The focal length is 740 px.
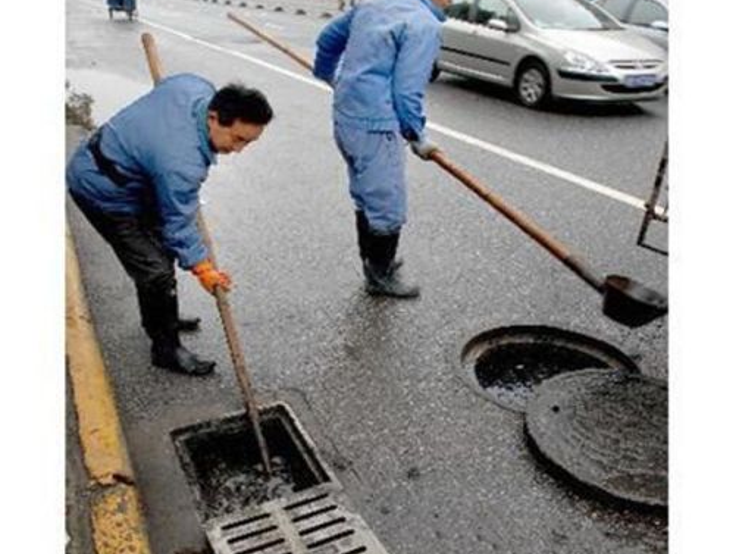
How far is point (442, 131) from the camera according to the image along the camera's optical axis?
797 centimetres

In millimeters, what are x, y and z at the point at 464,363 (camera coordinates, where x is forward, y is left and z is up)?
(3523, -449, -408)

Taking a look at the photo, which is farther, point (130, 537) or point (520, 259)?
point (520, 259)

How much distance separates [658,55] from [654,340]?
6.50m

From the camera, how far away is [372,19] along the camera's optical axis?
3674 millimetres

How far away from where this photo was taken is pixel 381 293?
4.14 metres

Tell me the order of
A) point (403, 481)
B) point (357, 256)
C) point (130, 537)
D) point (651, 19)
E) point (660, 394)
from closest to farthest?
point (130, 537) < point (403, 481) < point (660, 394) < point (357, 256) < point (651, 19)

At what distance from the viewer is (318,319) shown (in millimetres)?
3836

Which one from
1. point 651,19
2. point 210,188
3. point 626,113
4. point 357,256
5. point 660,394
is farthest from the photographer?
point 651,19

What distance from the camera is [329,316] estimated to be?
387 cm

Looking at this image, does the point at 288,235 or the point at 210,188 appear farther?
the point at 210,188

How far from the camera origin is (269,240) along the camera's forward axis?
4.87 metres

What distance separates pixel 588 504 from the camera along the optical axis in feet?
8.65

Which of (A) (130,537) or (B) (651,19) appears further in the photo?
(B) (651,19)

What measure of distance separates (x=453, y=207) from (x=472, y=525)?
11.0 feet

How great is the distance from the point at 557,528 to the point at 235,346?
1.32m

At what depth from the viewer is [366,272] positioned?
4181mm

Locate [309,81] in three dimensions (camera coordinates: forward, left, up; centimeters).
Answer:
(1082, 88, 286)

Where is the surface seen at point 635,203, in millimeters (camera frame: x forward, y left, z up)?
(5770, -2052, 568)

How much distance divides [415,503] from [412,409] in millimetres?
575

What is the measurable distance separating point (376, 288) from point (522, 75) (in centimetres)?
613

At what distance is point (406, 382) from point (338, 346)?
17.5 inches

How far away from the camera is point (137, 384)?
3.20 meters
